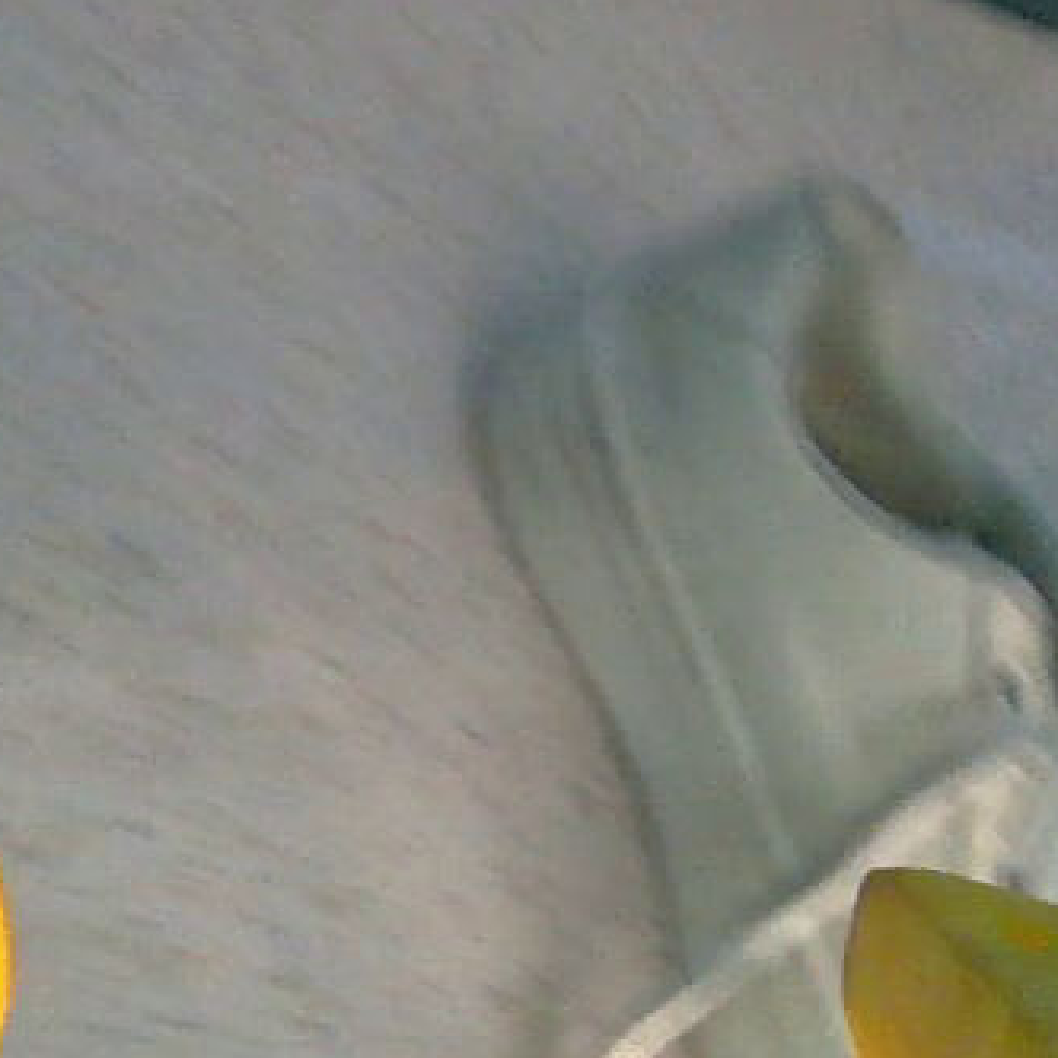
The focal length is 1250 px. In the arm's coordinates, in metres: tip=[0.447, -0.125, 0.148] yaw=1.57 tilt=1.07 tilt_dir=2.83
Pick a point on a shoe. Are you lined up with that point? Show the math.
Shoe: at (795, 575)
Where the gripper would land, going straight down: (19, 1051)
Offset right in the image ≈ 0.114 m
Offset up in the image ≈ 0.083 m
Image right, in the arm's axes = (cos(yaw), sin(yaw)) = (cos(1.57), sin(1.57)) = (0.001, 1.000)
Image up, in the arm's axes = (-sin(yaw), cos(yaw)) = (-1.000, 0.001)
Move = offset right × image right + offset up × image up = 0.114 × (0.001, 1.000) + 0.083 × (-1.000, 0.001) = (-0.083, 0.114) m
Goal = tip + move = (0.447, -0.125) + (-0.083, 0.114) = (0.364, -0.011) m
Distance to move = √((-0.083)² + 0.114²) = 0.141 m
Lined up (within 0.02 m)? 0.141 ≥ 0.02, so no
